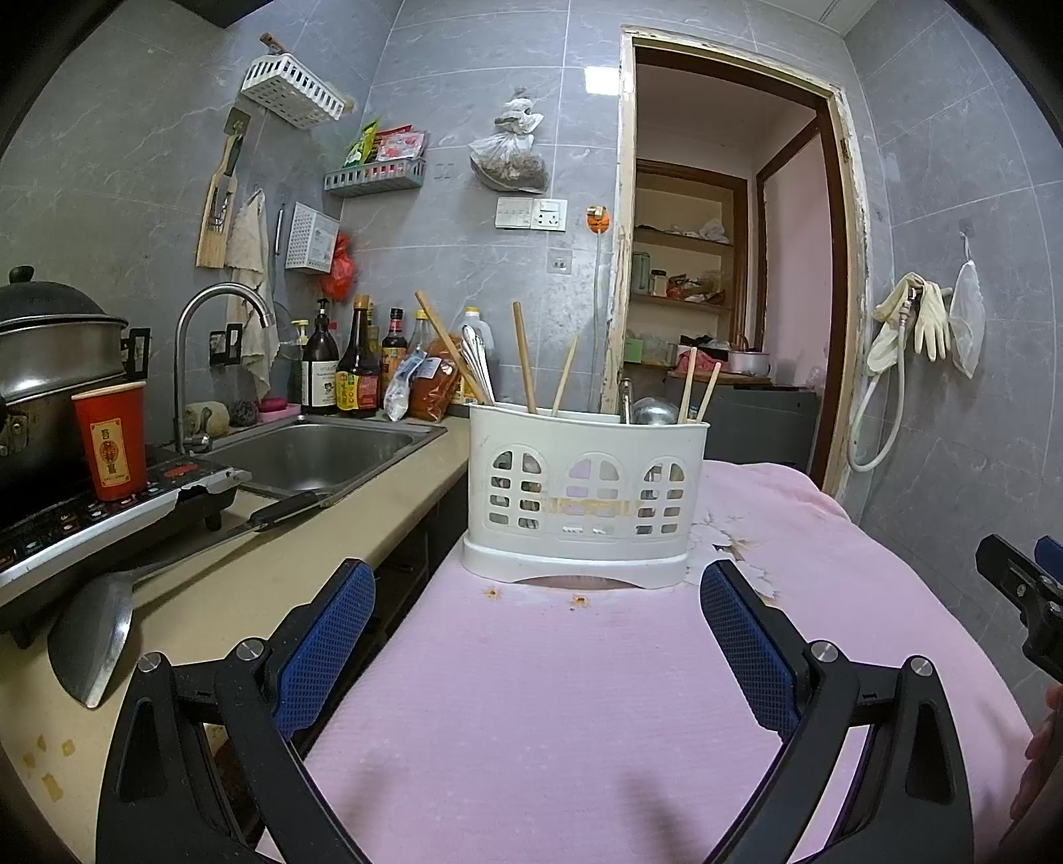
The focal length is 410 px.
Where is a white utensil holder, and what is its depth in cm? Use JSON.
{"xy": [573, 493], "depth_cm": 28.3}
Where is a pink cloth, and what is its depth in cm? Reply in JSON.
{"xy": [529, 724], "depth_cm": 16.8}
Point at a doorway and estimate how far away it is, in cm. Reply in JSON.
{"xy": [732, 145], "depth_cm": 169.7}
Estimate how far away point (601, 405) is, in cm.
97.7
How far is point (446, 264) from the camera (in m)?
0.927
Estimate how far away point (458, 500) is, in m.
0.524
